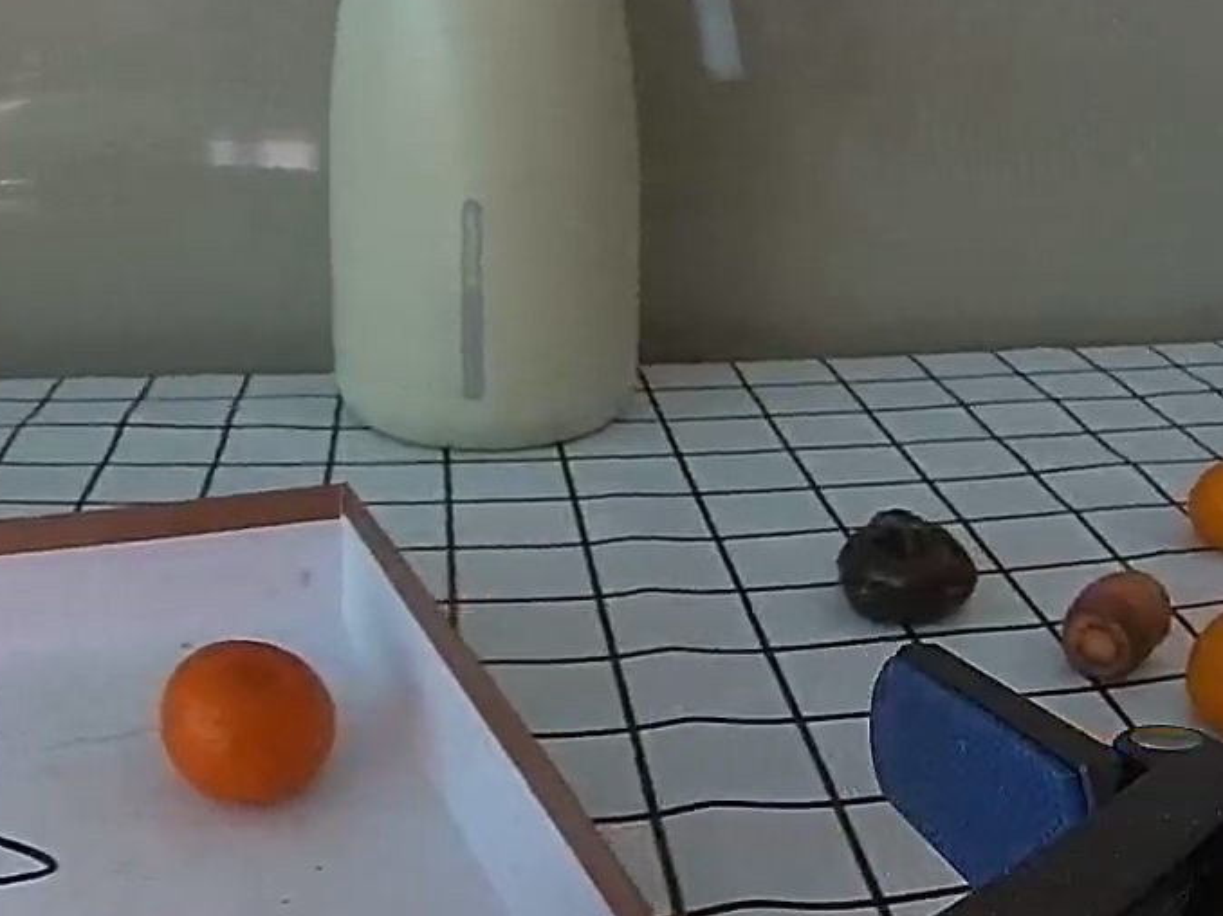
The small orange at x=249, y=716 — how wide is it in reality?
42 mm
Report the depth value at the small orange at x=249, y=716.
307 mm
Is the cream thermos jug at x=480, y=154 nearer the camera than the tray at x=439, y=879, or is it the reverse?
the tray
Could you tell me how far apart the cream thermos jug at x=480, y=154 and the dark fruit at x=901, y=568 really are?
226 mm
Measure the small orange at x=249, y=716 to the tray at x=439, y=879, straight line.
58 mm
